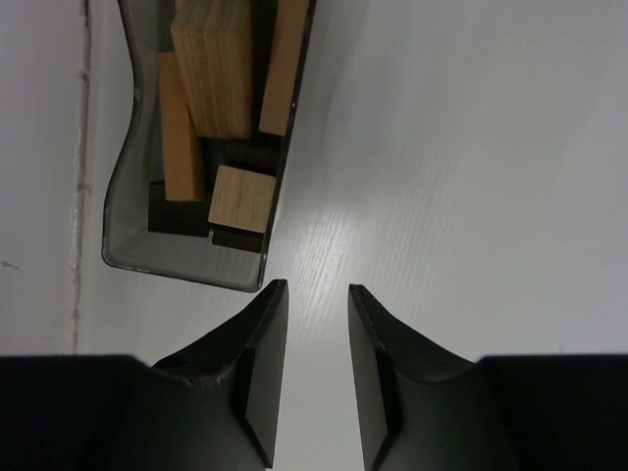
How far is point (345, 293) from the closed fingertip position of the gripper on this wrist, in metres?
0.12

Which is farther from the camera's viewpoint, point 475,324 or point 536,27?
point 475,324

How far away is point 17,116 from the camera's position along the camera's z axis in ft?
0.73

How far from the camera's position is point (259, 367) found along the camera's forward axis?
89 mm

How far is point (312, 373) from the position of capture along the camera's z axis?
0.29 m

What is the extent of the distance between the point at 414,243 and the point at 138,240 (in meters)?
0.17

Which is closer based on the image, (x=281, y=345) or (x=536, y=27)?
(x=281, y=345)

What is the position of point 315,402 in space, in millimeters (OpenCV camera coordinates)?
(-4, 125, 297)

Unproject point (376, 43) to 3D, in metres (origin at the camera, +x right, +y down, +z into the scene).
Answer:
(0.031, -0.111, 0.216)

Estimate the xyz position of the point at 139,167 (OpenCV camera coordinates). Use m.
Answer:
(-0.101, -0.041, 0.213)

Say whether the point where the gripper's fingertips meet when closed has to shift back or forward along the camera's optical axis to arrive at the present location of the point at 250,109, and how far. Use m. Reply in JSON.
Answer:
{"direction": "forward", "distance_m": 0.049}

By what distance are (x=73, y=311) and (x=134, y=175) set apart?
0.405 feet

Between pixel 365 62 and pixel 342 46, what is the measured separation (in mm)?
15

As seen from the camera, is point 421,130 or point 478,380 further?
point 421,130

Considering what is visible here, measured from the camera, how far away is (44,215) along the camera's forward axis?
9.54 inches

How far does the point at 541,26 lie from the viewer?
0.705 ft

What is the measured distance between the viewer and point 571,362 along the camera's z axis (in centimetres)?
3.5

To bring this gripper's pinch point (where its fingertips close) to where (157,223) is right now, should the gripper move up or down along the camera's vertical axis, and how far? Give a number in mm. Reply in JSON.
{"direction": "up", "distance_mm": 31}

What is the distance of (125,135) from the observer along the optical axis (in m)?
0.23

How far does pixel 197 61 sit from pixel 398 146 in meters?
0.12

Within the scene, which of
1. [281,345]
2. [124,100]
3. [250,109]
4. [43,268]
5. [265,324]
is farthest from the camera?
[43,268]

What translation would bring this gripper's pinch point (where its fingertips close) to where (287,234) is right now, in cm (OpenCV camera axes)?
(-1.9, -2.6, 10.3)

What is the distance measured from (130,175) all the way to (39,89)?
76 mm

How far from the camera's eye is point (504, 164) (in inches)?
9.43

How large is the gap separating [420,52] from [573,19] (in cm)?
8.7

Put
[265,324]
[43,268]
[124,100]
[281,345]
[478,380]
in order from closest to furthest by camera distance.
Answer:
[478,380]
[265,324]
[281,345]
[124,100]
[43,268]

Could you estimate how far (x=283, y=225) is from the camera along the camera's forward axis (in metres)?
0.25
